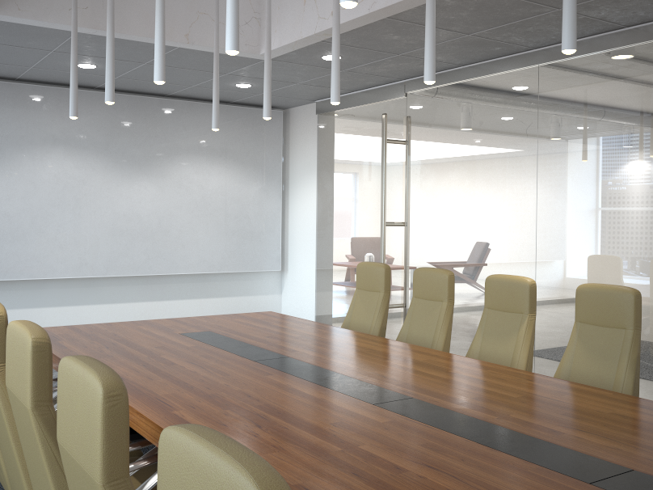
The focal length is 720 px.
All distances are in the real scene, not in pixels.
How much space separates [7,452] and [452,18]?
4688 mm

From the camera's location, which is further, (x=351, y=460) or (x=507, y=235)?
(x=507, y=235)

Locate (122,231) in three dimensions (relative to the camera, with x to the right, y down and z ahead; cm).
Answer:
(-277, -18, 967)

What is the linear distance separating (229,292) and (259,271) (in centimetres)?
55

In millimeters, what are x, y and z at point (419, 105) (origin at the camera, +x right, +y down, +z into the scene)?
(1120, -1673, 8572)

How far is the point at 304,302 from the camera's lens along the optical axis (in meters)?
10.8

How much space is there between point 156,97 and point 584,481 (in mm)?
8729

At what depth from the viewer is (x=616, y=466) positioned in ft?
8.87

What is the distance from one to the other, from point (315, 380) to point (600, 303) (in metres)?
1.90

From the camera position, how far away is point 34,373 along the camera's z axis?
7.98 ft

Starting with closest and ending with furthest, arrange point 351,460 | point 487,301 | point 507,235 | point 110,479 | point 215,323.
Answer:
point 110,479 < point 351,460 < point 487,301 < point 215,323 < point 507,235

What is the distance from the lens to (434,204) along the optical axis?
8.39m

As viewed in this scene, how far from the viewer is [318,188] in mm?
10405

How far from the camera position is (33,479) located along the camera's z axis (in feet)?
9.19

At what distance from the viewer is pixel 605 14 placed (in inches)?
232

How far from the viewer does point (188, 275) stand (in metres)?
10.5

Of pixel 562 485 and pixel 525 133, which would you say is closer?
pixel 562 485

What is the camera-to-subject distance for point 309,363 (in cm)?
450

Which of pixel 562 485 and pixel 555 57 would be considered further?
pixel 555 57

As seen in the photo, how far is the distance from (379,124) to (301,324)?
3.93m

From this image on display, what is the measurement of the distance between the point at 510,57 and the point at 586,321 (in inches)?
144

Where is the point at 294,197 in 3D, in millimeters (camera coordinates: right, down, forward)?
(-493, -730, 11027)

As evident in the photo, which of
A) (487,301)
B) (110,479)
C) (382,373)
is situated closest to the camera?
(110,479)
